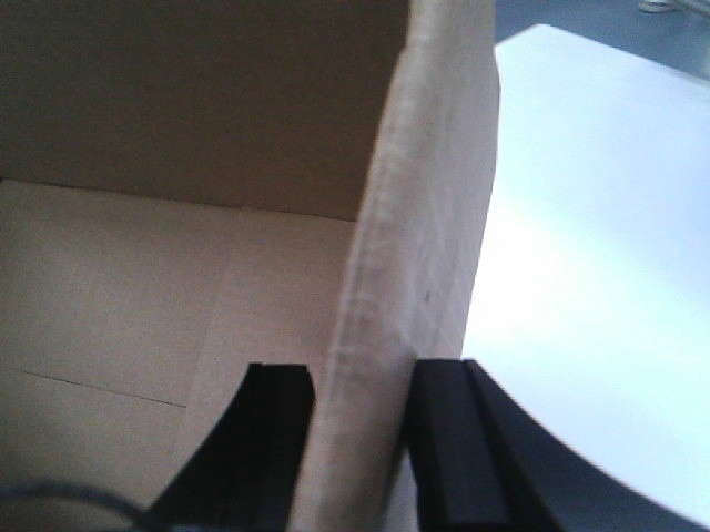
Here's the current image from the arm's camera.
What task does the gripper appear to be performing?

The gripper appears to be grasping, or about to grasp, the edge of a cardboard box.

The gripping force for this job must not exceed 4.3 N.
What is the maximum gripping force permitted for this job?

The maximum permitted gripping force is 4.3 N.

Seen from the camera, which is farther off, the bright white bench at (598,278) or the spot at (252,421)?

bright white bench at (598,278)

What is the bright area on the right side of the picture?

It is a plain white surface that looks like a tabletop.

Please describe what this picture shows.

The picture shows a close view of a brown cardboard box with its edge between two black gripper fingers, beside a bright white surface, with a dark bluish-grey area in the upper right background.

